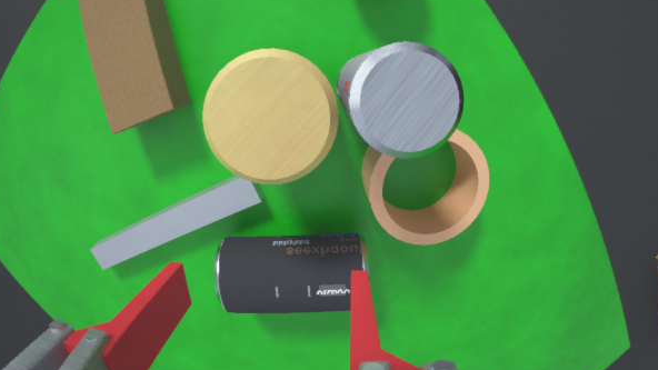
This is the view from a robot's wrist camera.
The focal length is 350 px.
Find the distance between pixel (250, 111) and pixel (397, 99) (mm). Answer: roughly 66 millimetres
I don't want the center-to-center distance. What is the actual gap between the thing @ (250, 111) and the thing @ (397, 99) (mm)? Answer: roughly 5 millimetres
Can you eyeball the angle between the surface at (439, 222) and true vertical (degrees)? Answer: roughly 0°
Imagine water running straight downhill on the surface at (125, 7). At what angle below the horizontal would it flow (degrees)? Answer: roughly 0°
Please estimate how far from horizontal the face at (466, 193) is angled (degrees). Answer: roughly 90°
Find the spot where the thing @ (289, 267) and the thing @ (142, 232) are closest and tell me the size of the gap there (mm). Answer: roughly 16 millimetres
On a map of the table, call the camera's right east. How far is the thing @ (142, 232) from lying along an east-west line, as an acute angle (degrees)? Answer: roughly 23°
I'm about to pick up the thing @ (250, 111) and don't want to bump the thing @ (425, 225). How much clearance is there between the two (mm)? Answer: roughly 43 millimetres
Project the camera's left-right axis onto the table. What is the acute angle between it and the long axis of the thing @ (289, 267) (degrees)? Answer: roughly 1°
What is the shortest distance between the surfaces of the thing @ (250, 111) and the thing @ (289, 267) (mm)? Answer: roughly 76 millimetres
